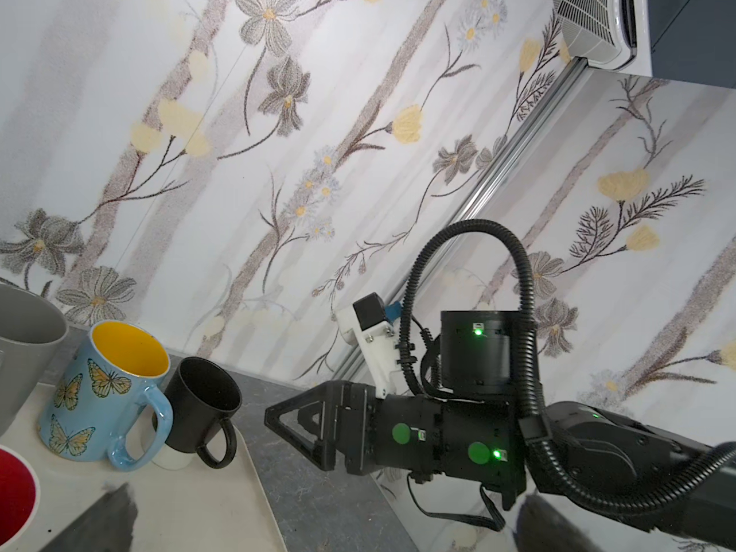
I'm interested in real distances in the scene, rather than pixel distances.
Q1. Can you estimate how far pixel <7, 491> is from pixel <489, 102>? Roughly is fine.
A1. Close to 951 mm.

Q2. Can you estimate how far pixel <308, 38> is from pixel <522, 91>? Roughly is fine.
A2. Close to 546 mm.

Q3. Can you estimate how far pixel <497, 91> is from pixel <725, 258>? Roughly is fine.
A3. Close to 492 mm.

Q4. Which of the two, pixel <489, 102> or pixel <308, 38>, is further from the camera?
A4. Pixel <489, 102>, by depth.

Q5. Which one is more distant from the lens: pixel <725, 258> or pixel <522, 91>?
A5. It would be pixel <522, 91>.

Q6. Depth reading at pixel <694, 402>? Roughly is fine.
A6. I'd estimate 645 mm.

